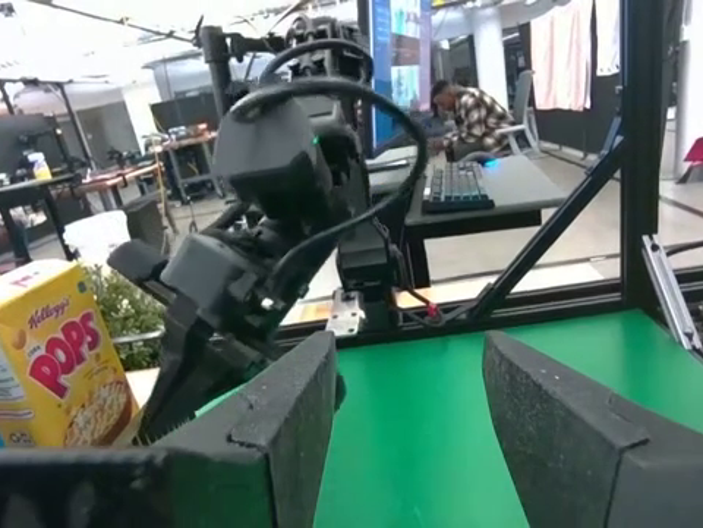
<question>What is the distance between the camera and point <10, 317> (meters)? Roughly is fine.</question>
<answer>0.27 m.</answer>
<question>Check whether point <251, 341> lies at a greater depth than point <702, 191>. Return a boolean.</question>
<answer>False</answer>
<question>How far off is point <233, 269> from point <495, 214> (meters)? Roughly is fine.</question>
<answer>0.84 m.</answer>
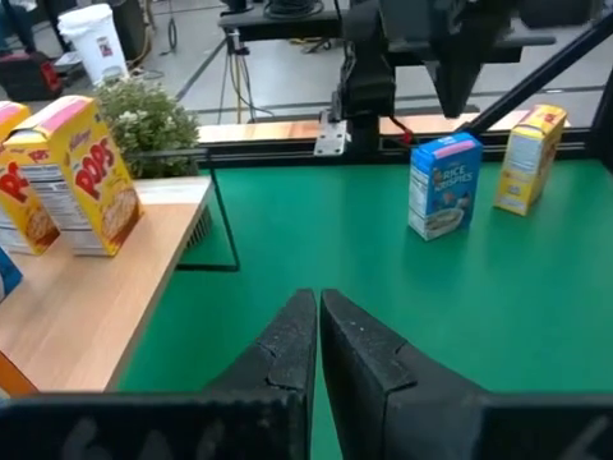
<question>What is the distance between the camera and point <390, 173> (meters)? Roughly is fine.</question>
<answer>0.69 m.</answer>
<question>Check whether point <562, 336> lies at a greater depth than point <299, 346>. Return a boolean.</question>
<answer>True</answer>
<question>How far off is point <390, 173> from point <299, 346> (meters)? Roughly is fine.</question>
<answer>0.64 m.</answer>
